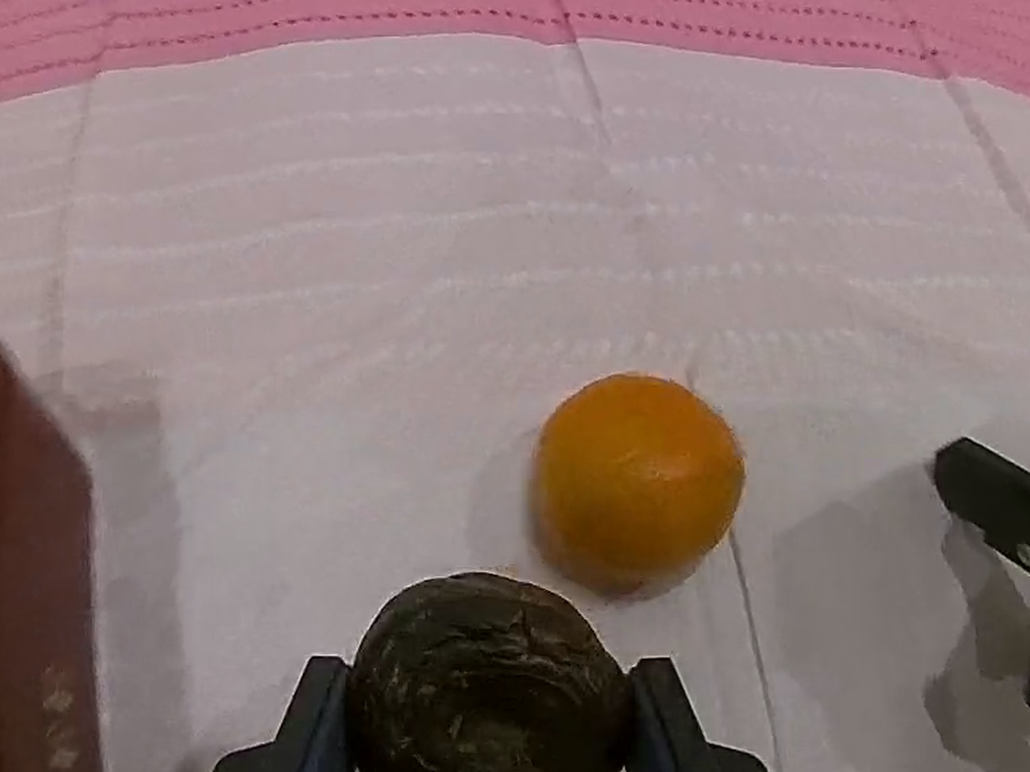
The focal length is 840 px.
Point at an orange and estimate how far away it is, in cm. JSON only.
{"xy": [640, 483], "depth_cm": 14.5}
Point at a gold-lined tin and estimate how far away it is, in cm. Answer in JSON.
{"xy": [33, 524], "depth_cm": 13.3}
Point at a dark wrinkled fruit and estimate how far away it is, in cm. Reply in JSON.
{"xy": [492, 729], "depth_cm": 10.5}
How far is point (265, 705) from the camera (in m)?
0.152
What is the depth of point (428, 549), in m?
0.168
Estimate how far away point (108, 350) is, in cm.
18.4
